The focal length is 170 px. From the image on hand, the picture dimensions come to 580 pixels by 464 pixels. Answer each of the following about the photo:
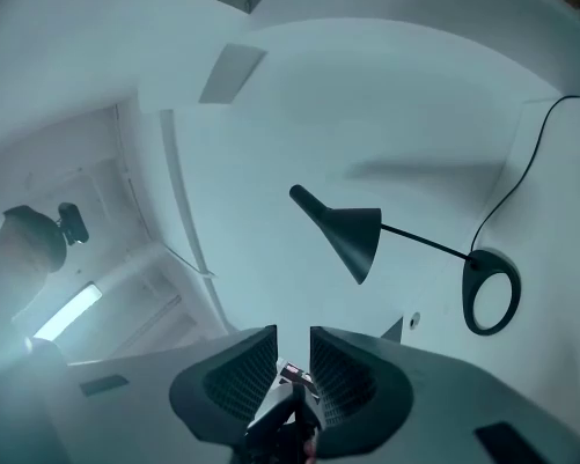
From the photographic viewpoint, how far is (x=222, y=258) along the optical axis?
1092 mm

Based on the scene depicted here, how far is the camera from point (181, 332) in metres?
2.92

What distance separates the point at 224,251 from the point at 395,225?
0.93 m

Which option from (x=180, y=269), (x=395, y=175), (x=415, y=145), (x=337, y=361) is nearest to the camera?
(x=337, y=361)

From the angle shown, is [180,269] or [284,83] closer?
[284,83]

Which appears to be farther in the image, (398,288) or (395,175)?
(398,288)

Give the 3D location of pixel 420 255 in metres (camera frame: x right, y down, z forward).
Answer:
(0.387, 0.066, 0.441)

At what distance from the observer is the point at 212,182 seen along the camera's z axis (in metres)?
0.78

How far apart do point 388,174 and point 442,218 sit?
0.19 metres

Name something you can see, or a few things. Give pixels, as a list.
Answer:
- bright strip light [66, 314]

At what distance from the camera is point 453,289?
32.9 centimetres

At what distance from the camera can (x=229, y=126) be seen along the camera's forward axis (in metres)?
0.58

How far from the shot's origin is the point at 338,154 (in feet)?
1.45

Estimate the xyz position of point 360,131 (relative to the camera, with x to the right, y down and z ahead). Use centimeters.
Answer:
(17.3, -25.2, 38.4)

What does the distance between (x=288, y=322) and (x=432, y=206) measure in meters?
1.03

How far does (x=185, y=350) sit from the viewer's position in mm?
65

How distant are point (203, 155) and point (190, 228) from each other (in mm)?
562

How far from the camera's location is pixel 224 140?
0.62 meters
